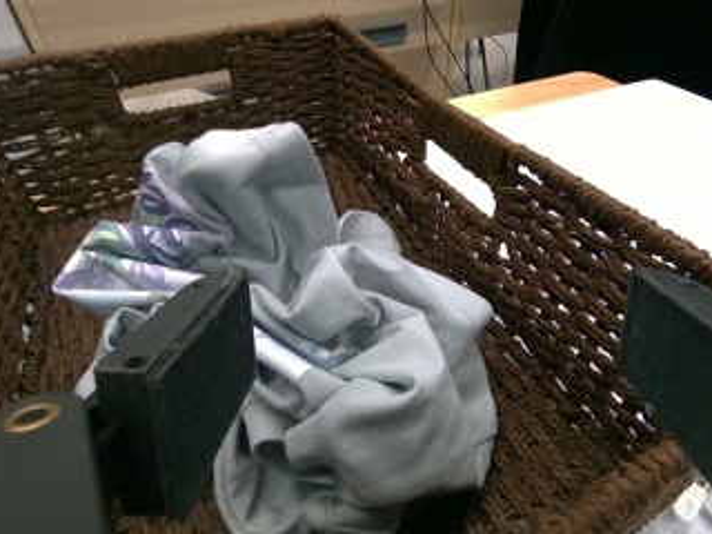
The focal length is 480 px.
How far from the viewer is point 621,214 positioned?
0.635ft

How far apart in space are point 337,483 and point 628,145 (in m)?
0.443

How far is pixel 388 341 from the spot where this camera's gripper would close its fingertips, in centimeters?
8.1

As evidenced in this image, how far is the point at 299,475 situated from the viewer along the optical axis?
0.191 m

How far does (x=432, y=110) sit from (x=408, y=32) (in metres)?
1.386

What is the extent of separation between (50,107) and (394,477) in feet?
1.097

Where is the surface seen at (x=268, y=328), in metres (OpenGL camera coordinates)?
(-0.035, -0.025, -0.200)

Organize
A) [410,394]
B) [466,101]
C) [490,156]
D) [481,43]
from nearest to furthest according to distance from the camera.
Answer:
[410,394]
[490,156]
[466,101]
[481,43]

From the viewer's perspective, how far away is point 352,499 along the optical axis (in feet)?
0.585

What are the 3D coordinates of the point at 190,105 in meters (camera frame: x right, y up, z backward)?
(-0.126, 0.124, -0.379)

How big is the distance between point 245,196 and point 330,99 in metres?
0.238

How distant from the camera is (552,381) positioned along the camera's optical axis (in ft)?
0.831

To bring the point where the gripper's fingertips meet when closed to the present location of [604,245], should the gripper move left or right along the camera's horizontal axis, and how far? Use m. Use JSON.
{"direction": "right", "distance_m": 0.091}

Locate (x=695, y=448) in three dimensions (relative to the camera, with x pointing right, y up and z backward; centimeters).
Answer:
(5.5, -2.9, -7.4)

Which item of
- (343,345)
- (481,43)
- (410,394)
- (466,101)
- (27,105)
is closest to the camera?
(410,394)

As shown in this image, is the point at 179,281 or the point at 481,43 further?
the point at 481,43

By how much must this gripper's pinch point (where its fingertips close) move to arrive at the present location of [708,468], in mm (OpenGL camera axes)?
(38, -24, 41)

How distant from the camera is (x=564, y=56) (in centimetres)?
139.4

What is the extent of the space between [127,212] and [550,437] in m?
0.338

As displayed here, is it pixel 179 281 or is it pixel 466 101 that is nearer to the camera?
pixel 179 281

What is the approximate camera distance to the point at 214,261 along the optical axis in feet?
0.745

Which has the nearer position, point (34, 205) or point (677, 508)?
point (677, 508)

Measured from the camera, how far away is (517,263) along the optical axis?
0.830ft

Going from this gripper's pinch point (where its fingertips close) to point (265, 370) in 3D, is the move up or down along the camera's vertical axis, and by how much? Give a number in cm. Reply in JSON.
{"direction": "down", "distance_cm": 3.4}

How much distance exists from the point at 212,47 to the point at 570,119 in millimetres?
370

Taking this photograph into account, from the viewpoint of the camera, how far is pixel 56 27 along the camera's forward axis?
1.174 metres

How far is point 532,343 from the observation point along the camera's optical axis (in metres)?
0.259
